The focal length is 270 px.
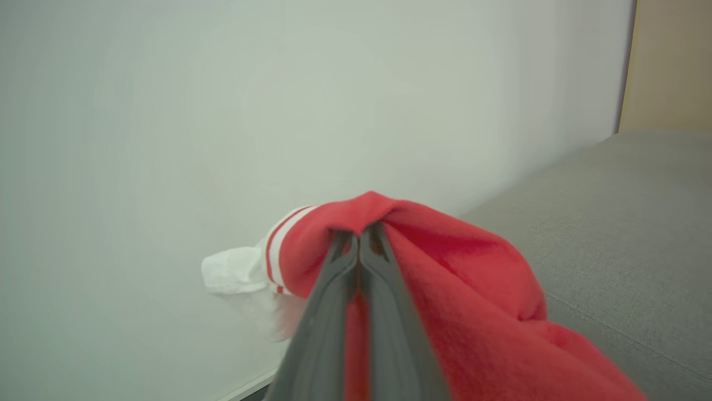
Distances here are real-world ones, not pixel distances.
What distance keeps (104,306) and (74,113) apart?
0.321 m

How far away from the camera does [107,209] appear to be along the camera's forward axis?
1.352 ft

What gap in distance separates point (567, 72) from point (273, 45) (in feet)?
3.310

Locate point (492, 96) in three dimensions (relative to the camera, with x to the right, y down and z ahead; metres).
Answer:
(0.383, -0.340, 0.762)

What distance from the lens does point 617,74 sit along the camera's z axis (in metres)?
1.093

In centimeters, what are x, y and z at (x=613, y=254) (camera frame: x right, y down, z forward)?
(42.0, 6.6, 42.6)

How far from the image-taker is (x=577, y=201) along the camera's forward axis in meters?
0.573

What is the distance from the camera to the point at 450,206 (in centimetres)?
80.1

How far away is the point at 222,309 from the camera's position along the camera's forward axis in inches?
21.66

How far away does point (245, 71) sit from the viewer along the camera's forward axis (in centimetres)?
45.5

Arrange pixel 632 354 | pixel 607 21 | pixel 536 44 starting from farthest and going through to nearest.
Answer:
pixel 607 21 > pixel 536 44 > pixel 632 354

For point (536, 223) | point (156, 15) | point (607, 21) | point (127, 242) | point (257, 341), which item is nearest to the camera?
point (156, 15)

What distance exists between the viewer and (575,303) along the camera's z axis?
0.396 m

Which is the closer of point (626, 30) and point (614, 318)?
point (614, 318)

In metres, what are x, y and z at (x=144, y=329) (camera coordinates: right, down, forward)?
(-0.406, 0.219, 0.487)

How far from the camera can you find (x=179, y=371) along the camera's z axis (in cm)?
54.2

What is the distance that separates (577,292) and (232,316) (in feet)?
2.083

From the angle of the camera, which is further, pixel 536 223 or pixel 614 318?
pixel 536 223

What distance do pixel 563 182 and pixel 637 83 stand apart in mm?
827

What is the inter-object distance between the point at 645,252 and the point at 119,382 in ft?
3.185

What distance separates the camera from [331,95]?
541mm

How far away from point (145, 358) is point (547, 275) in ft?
2.481

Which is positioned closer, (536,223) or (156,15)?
(156,15)
